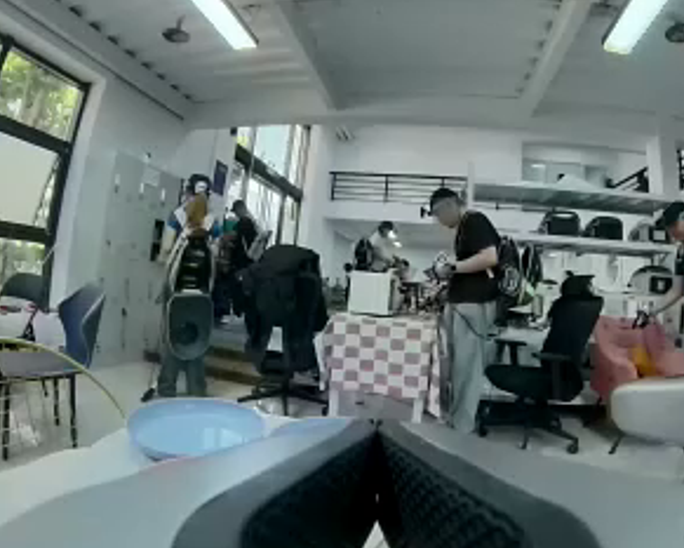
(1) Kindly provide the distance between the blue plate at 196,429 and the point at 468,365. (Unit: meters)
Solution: around 1.70 m
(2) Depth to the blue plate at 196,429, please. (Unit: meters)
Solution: around 0.65 m
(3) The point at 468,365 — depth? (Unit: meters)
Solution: around 1.98 m
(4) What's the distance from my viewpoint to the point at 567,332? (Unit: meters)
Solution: around 2.09 m
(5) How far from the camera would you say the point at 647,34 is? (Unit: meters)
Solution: around 1.70 m
